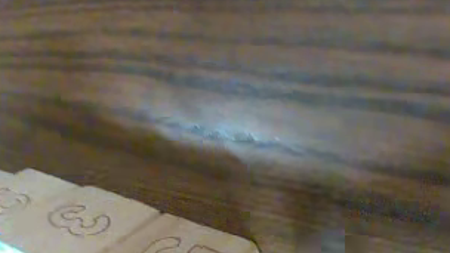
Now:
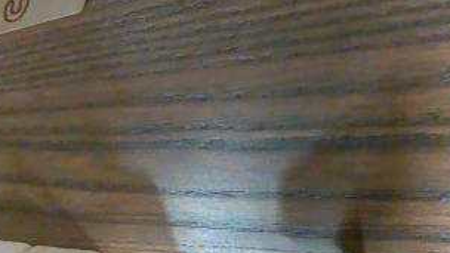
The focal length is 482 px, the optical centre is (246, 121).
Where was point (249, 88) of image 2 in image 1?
out of view
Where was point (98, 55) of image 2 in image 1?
out of view
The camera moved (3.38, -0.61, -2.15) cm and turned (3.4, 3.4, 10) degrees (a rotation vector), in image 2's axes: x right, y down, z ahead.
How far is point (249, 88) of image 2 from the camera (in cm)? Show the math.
In image 1: out of view, so can't triangulate
Depth by eye ≈ 9.2 cm
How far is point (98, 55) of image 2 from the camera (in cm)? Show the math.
In image 1: out of view, so can't triangulate
Depth by eye ≈ 10.6 cm
